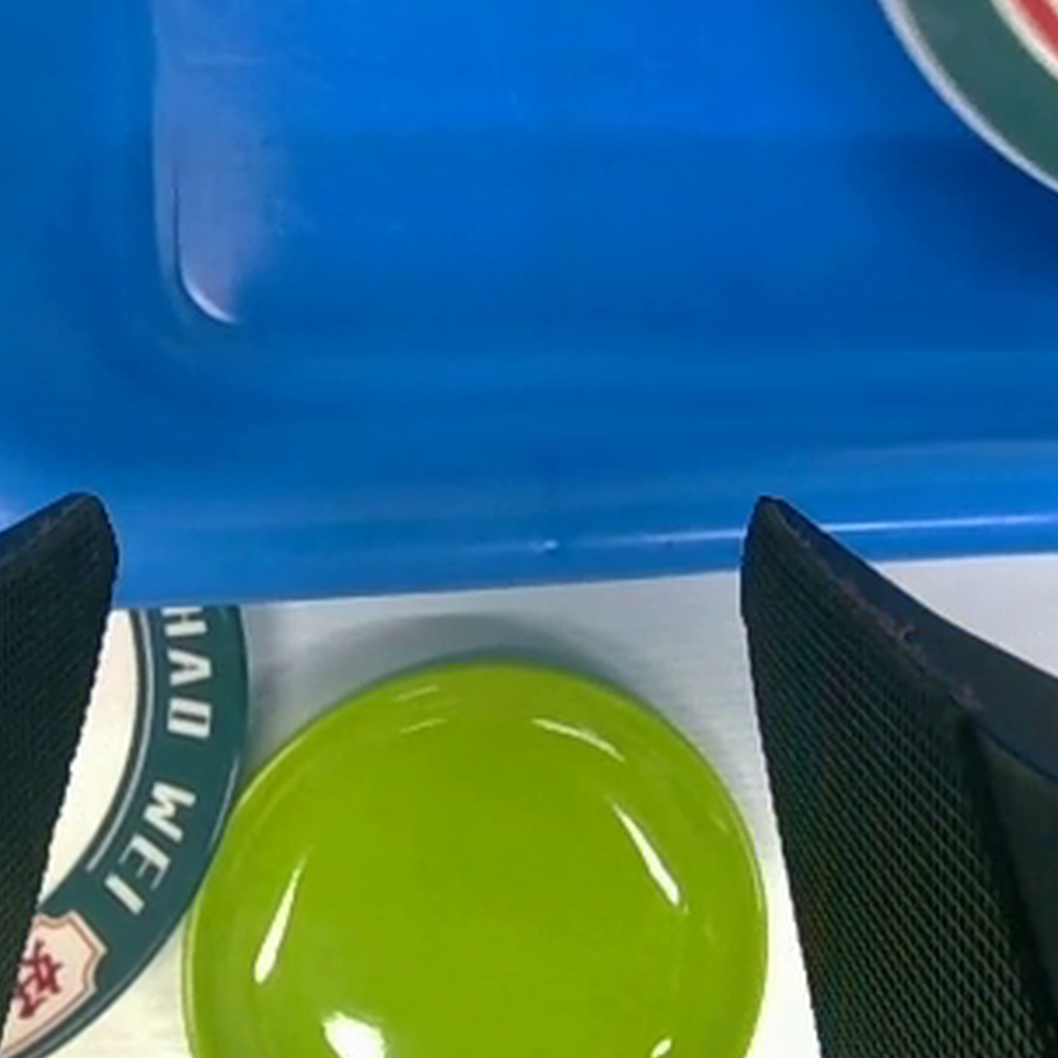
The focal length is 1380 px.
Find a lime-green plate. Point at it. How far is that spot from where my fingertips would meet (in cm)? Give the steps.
Where the fingertips would meet: at (419, 523), depth ~ 14.9 cm
Lime-green plate: at (480, 948), depth ~ 35.2 cm
Forward = object depth - fingertip depth = 35.2 - 14.9 = 20.3 cm
Right of the fingertips ~ 0.7 cm
Down from the fingertips ~ 13.2 cm
Straight-line distance = sqrt(forward**2 + right**2 + down**2) = sqrt(20.3**2 + 0.7**2 + 13.2**2) = 24.2 cm
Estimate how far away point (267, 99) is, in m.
0.354
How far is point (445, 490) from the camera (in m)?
0.221
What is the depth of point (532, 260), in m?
0.365
